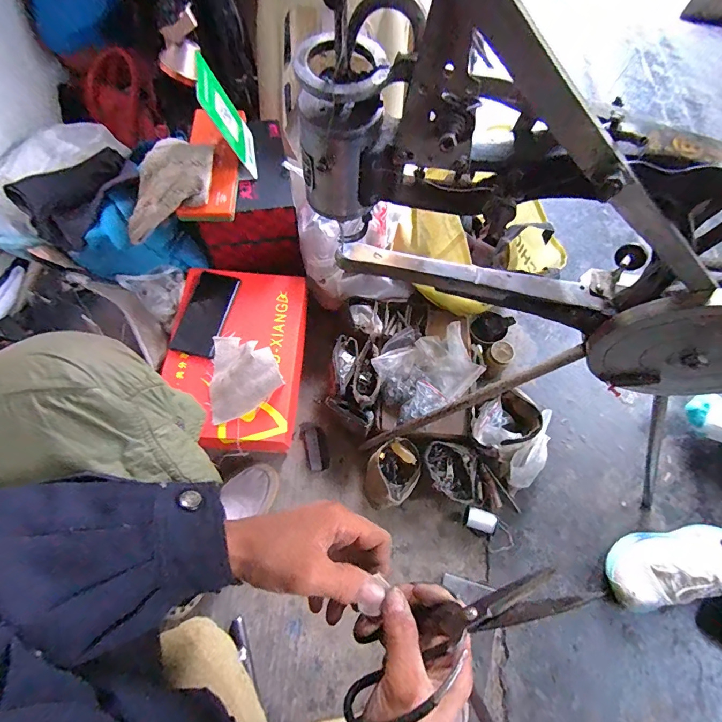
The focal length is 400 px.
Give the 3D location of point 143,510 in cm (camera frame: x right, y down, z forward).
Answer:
(-15.4, 10.6, 28.6)

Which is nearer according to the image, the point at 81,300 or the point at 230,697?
the point at 230,697

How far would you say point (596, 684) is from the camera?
2.036 ft

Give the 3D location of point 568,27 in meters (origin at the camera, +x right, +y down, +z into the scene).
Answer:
(0.572, -0.918, 1.113)

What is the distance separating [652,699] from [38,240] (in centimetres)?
118.4

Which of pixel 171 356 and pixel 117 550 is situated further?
pixel 171 356

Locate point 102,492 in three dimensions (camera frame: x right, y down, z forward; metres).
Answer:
(-0.180, 0.092, 0.282)

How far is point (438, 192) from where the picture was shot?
30.4cm

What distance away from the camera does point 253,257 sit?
29.15 inches

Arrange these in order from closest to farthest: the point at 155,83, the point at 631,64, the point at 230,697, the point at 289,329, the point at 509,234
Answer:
the point at 230,697
the point at 509,234
the point at 289,329
the point at 155,83
the point at 631,64

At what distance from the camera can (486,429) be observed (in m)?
0.682

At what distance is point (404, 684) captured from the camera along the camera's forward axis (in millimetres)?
266

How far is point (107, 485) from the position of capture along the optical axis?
11.20 inches

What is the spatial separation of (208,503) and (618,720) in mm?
723

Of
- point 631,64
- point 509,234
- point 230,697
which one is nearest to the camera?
point 230,697

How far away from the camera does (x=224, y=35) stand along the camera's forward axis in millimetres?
714

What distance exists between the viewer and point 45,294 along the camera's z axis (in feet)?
2.089

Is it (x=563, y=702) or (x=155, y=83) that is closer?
(x=563, y=702)

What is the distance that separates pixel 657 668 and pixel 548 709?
7.47 inches

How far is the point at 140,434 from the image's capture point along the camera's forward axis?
0.339 m

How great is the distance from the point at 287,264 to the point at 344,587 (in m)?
0.616

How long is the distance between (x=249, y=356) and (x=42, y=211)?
386 millimetres

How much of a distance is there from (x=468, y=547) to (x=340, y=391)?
1.143 ft
